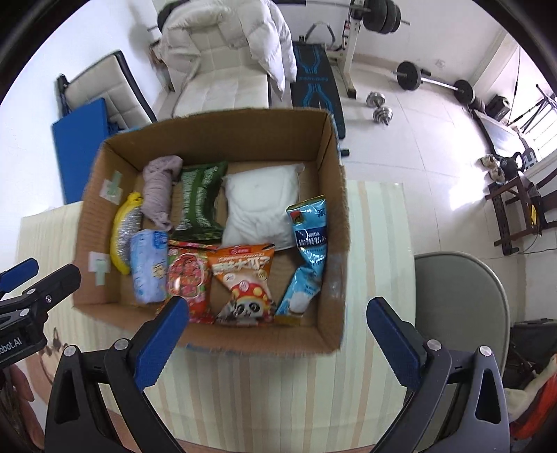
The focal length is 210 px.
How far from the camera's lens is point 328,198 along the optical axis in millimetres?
236

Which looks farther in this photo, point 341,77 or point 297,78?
point 341,77

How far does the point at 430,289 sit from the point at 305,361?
211 mm

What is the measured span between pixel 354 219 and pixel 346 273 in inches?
5.70

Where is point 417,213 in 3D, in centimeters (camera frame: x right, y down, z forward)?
(77.7, -13.4, 100.3)

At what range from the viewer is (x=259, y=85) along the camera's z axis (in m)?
0.72

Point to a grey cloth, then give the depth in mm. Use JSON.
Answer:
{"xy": [158, 191], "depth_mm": 258}

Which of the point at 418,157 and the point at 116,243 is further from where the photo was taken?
the point at 418,157

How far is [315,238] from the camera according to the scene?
0.22 metres

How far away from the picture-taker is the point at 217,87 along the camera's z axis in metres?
0.74

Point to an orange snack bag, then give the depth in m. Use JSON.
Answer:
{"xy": [243, 278], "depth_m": 0.233}

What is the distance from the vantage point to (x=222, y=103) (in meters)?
0.71

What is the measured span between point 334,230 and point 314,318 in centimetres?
11.8

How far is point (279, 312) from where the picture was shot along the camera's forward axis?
23.8 centimetres

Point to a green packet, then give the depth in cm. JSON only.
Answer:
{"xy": [199, 202], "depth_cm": 24.7}

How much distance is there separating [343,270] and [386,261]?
0.14 metres

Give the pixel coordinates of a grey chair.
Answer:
(460, 299)

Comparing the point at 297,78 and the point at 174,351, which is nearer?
the point at 174,351

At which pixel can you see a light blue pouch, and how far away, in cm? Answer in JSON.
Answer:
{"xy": [308, 251], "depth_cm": 22.5}

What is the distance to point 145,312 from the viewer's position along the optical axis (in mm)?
243

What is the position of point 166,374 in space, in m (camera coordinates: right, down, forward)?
(-0.171, 0.210, 0.248)

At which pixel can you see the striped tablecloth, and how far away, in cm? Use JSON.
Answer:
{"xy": [278, 390], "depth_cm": 24.1}

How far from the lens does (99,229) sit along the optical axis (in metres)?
0.23
